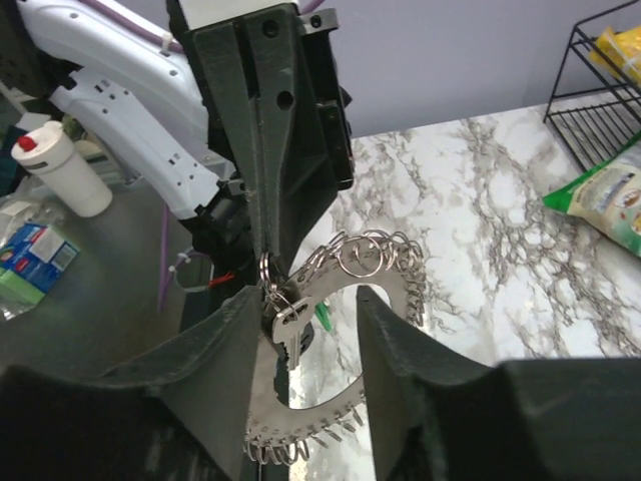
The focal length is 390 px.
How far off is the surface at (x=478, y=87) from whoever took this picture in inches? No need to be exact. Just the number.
28

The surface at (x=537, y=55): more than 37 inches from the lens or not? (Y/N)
N

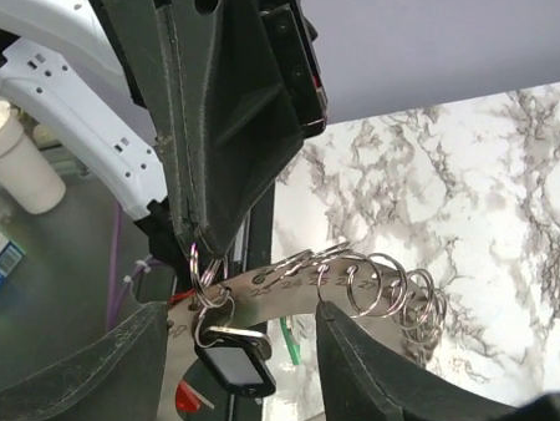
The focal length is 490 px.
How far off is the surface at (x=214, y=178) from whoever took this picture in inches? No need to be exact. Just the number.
6

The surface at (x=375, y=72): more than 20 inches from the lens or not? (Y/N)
Y

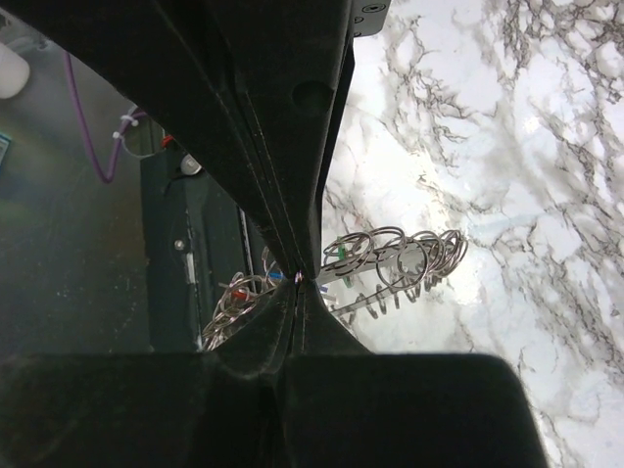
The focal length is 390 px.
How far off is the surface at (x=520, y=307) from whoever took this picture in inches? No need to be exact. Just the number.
13

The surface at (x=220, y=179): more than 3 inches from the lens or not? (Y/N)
Y

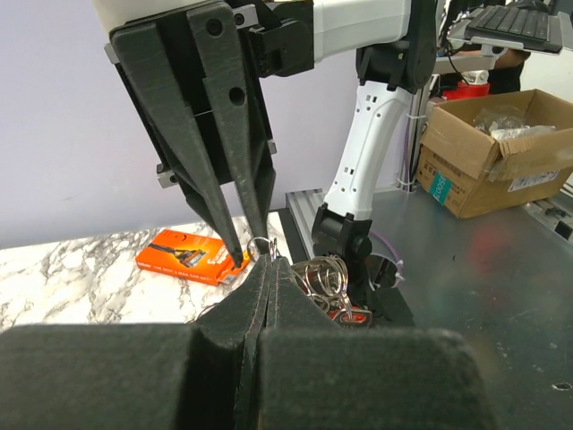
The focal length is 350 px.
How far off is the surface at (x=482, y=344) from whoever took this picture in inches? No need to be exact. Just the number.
20

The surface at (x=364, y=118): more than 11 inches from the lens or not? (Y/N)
Y

